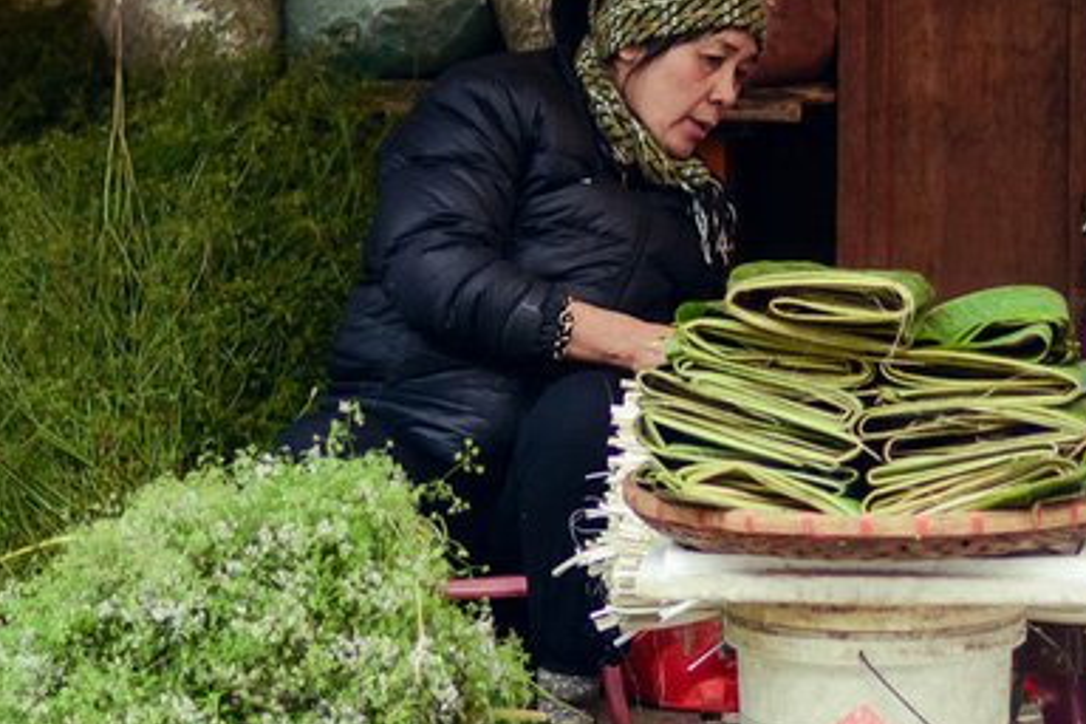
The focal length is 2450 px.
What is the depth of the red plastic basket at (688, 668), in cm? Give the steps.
Endpoints: (623, 668), (736, 668)
Real size ≈ 23.9 cm
Size in the image = 736 - 623 = 113 px
Depth = focal length · real size / size in the image = 2450 · 23.9 / 113 = 518.2 cm
